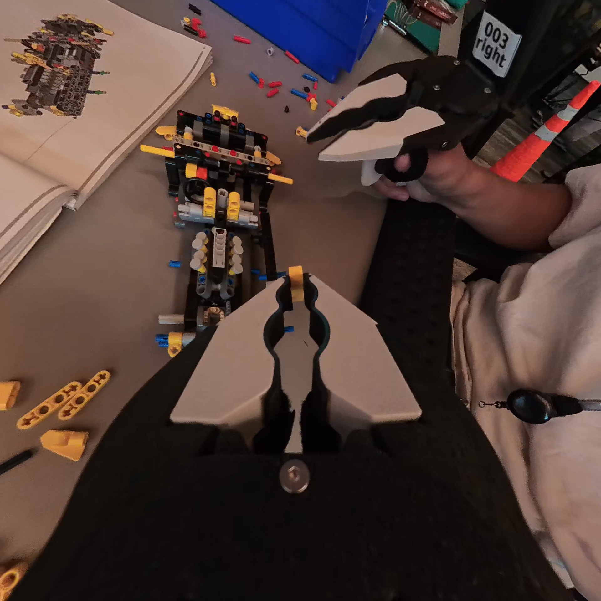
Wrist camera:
Operator: From where the camera stands, is the half-built car chassis @ (221, 221) or the open instruction book @ (97, 97) closer? Tell me briefly.
Robot: The half-built car chassis is closer.
Operator: Is the surface at (177, 594) more than 2 centimetres from where the picture was taken?
Robot: Yes
Operator: What's the z-distance of the surface at (331, 349) from the camera? Tell me briefly.
Robot: The camera is 8.5 centimetres from the surface at (331, 349).
Operator: Depth-wise, the loose pins @ (276, 84) or the surface at (598, 349): which comes first? Tell me briefly.
Robot: The surface at (598, 349) is nearer the lens.
Operator: From the camera's point of view, is the surface at (310, 182) more than 10 centimetres away?
Robot: Yes
Operator: The blue bin @ (305, 35) is how far from the camera? Tell me briefly.
Robot: About 36.3 centimetres.
